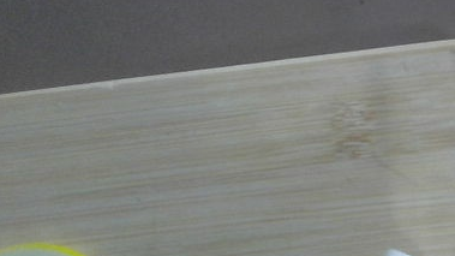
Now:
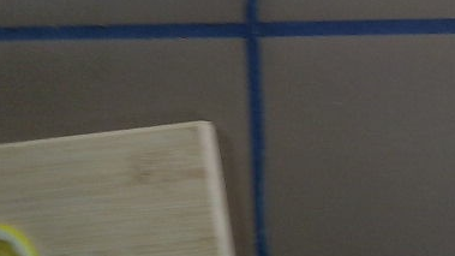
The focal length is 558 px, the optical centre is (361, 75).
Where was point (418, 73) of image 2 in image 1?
out of view
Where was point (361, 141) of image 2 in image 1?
out of view
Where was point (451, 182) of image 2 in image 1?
out of view
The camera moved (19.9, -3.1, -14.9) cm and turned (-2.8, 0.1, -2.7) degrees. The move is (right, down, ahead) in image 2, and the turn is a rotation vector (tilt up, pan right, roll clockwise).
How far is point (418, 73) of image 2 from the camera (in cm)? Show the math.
Match in image 1: out of view, so can't triangulate
Estimated depth ≈ 34.2 cm
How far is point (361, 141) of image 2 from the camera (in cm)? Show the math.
Match in image 1: out of view, so can't triangulate
Estimated depth ≈ 34.1 cm
